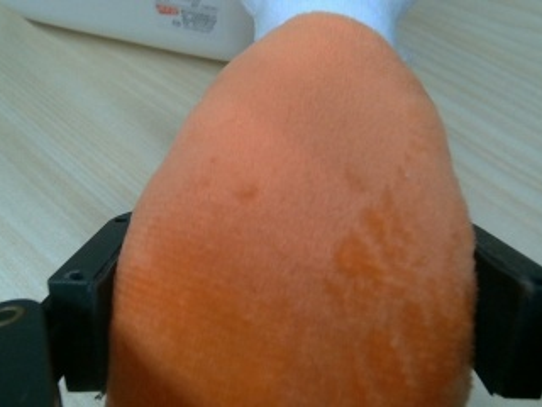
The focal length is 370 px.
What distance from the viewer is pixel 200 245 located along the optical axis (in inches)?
2.36

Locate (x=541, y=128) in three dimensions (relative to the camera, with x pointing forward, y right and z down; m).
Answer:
(0.183, 0.129, -0.036)

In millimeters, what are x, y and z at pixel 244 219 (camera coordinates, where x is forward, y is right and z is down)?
(60, -4, 3)

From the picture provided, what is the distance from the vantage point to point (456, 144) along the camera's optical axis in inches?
6.99

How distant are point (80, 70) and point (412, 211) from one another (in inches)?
7.20

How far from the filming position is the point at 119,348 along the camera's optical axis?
6.3 cm

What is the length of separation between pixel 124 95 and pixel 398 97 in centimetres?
14.7

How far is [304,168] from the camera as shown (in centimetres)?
6.3

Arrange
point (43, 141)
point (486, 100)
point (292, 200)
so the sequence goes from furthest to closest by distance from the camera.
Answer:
point (486, 100)
point (43, 141)
point (292, 200)

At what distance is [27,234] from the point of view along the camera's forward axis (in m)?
0.151

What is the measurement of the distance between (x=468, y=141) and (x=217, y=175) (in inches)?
6.15

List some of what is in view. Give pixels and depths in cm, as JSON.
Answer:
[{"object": "white bin", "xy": [138, 21], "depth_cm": 16.1}, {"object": "orange plush toy", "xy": [298, 221], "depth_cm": 6.0}]

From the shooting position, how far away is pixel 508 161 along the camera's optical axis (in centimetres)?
17.6

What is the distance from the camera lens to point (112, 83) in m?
0.180

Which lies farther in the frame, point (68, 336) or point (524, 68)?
point (524, 68)

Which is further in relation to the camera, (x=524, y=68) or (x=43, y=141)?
(x=524, y=68)

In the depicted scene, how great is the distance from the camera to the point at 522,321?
0.221 feet
